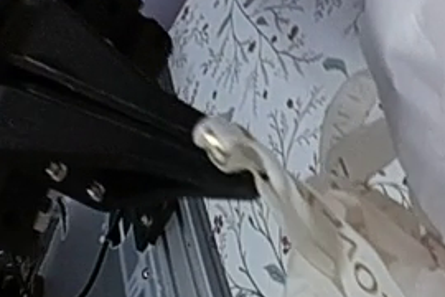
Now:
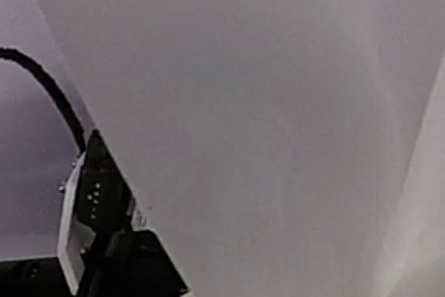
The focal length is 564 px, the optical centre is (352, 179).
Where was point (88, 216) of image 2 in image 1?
moved
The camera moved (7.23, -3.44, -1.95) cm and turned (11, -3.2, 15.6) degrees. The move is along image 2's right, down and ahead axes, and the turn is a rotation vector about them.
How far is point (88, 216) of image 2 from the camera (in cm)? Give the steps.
In image 1: it moved, so can't triangulate
Estimated depth ~ 27.8 cm
